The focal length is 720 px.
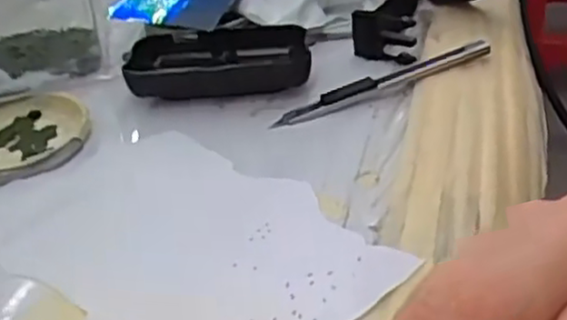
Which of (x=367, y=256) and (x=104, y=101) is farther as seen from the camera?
(x=104, y=101)

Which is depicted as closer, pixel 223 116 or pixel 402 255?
pixel 402 255

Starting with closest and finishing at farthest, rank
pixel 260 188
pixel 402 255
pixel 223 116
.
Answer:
1. pixel 402 255
2. pixel 260 188
3. pixel 223 116

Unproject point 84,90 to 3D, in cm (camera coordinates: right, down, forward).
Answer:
(-12.5, -4.4, 45.0)

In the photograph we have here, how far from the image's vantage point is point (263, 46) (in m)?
0.455

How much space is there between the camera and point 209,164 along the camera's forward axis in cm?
37.6

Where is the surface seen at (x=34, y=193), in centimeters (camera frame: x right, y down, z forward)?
(-12.8, 1.7, 36.7)

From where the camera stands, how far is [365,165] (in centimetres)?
36.2

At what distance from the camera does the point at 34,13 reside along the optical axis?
1.936 ft

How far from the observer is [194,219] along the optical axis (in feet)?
1.127

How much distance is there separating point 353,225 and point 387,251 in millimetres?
29

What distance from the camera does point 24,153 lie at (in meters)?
0.399

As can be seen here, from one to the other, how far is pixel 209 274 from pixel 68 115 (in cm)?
17.2

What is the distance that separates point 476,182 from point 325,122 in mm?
103

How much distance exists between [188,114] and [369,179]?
12.4cm

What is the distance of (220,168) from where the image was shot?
37.1 centimetres

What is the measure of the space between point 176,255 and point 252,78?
14.6cm

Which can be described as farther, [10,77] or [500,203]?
[10,77]

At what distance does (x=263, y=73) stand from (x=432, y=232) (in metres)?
0.167

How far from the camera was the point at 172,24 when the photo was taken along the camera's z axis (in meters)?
0.456

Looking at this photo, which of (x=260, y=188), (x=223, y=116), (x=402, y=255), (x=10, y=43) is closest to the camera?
(x=402, y=255)

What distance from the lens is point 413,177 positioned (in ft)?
1.118

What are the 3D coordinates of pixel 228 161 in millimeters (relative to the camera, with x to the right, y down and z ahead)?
(-29, 1, 374)
